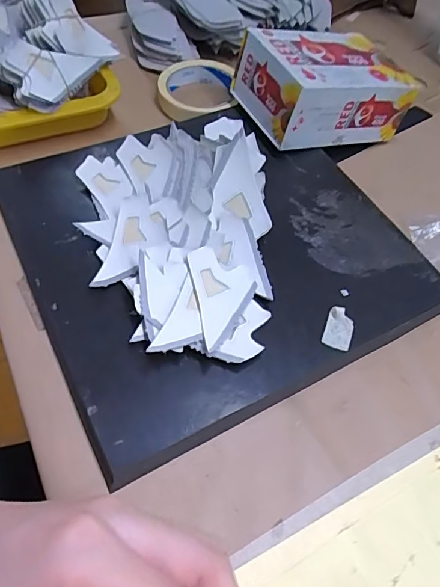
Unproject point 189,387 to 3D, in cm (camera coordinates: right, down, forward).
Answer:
(-2.1, 6.4, 31.8)

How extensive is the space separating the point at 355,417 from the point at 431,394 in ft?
0.216

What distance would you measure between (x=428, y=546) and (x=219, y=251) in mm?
249

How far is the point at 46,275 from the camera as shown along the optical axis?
35.8 cm

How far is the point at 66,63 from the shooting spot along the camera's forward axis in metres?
0.429

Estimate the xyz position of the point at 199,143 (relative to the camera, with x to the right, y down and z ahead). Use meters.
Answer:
(-0.018, -0.128, 0.393)

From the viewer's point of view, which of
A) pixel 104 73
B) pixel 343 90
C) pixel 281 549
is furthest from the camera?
pixel 104 73

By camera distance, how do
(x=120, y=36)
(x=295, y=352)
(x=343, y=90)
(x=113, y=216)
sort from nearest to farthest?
1. (x=295, y=352)
2. (x=113, y=216)
3. (x=343, y=90)
4. (x=120, y=36)

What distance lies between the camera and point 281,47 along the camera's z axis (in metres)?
0.437

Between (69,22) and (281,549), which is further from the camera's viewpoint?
(69,22)

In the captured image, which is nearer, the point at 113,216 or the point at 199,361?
the point at 199,361

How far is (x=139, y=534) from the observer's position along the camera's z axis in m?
0.178

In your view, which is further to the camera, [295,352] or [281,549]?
[295,352]

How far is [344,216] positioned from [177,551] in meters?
0.324

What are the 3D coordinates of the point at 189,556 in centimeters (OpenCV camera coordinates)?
(-1.2, 10.0, 17.5)

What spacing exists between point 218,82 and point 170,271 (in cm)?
30.7

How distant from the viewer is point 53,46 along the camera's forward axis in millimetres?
420

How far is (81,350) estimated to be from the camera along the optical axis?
0.328 meters

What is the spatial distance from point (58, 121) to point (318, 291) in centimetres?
30.1

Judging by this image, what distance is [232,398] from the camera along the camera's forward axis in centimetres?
31.6

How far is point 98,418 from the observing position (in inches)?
11.85

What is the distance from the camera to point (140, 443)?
29.6 cm
